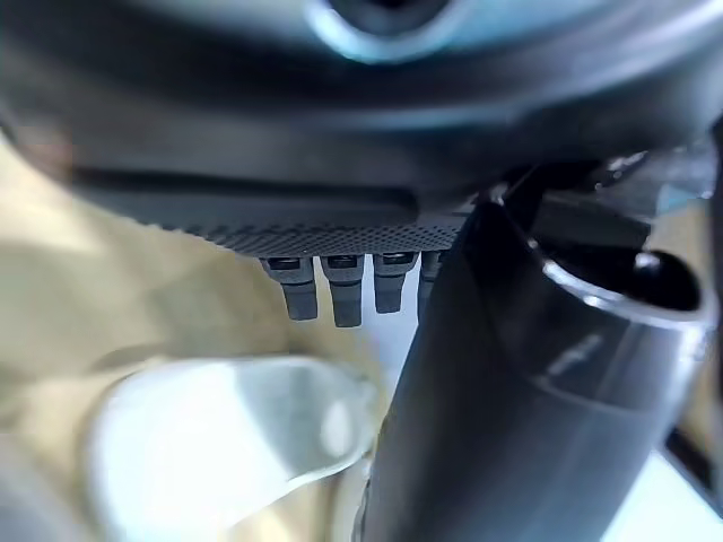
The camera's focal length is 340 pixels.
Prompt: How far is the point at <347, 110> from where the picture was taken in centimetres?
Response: 5.0 centimetres

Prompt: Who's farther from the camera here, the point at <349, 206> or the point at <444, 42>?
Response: the point at <349, 206>

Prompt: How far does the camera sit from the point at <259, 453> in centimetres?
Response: 22.9 centimetres

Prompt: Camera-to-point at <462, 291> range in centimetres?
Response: 6.4 centimetres

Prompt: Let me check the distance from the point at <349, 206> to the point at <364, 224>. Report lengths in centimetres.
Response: 0.9 centimetres

